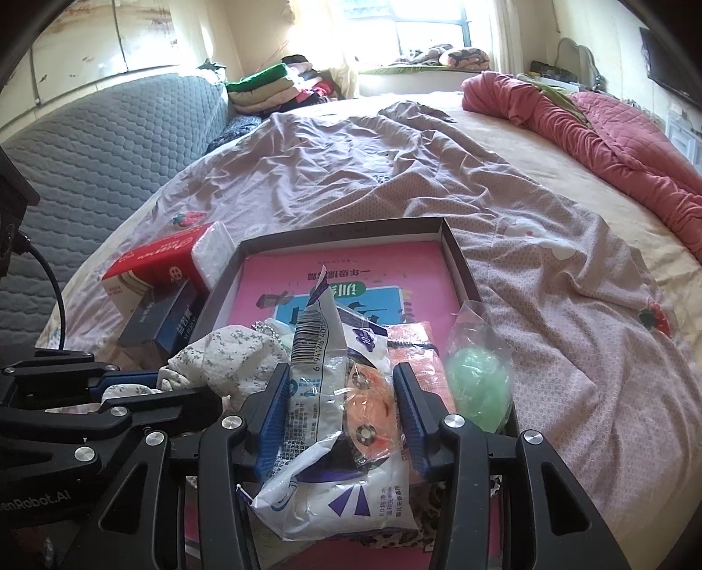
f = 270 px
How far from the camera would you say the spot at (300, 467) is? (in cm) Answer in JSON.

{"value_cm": 7.8}

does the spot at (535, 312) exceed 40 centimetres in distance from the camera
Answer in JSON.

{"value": false}

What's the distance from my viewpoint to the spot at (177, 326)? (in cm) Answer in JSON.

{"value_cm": 19.6}

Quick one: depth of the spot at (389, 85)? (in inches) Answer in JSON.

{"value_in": 81.9}

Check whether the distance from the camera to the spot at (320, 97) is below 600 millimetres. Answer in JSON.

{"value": false}

